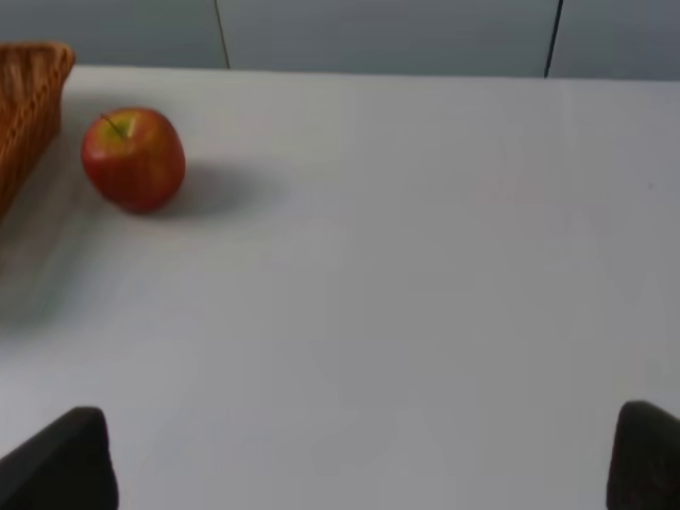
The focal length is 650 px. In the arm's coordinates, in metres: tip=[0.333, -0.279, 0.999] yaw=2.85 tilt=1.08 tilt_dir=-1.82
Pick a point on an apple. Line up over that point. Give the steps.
Apple: pixel (133, 159)
Going straight down, the gripper lands: below the picture
Gap right in the picture ≈ -0.167 m
Gap up in the picture ≈ 0.326 m
Picture right, in the arm's axes = (cos(yaw), sin(yaw)) = (cos(2.85), sin(2.85)) = (-0.958, 0.287)
Picture up, in the arm's axes = (-sin(yaw), cos(yaw)) = (-0.287, -0.958)
Move = gap right × picture right + gap up × picture up = -0.167 × (-0.958, 0.287) + 0.326 × (-0.287, -0.958) = (0.066, -0.360) m
Target = tip + move = (0.333, -0.279) + (0.066, -0.360) = (0.399, -0.639) m
Distance to move = √(0.066² + (-0.360)²) = 0.366 m
Already lined up (within 0.02 m)? 0.366 ≥ 0.02, so no
